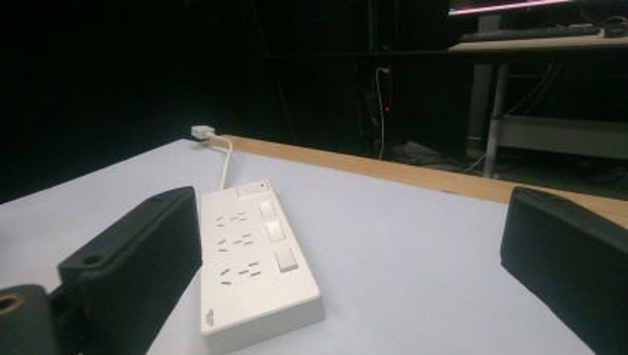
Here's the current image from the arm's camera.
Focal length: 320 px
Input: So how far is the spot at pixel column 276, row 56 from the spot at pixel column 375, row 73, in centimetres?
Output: 77.6 cm
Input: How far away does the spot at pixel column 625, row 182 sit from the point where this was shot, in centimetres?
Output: 149.9 cm
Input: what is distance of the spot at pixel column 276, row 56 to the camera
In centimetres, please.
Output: 148.9 cm
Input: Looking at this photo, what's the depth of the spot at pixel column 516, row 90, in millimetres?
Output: 1689 mm
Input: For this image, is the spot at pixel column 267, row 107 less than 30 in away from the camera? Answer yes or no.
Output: no
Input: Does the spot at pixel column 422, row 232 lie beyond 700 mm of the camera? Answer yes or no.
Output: no
